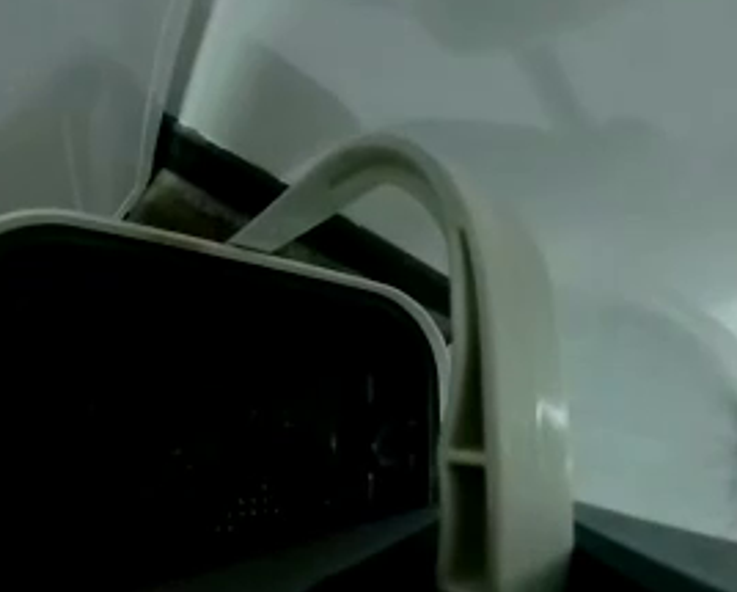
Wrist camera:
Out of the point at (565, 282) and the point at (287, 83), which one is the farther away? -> point at (565, 282)
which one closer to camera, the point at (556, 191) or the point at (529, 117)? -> point at (529, 117)
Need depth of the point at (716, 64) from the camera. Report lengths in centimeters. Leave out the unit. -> 16.5
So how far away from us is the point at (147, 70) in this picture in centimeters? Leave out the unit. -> 25.6
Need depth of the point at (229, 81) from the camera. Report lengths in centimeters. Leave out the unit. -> 33.0
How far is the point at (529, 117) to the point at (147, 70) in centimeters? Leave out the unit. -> 26.1
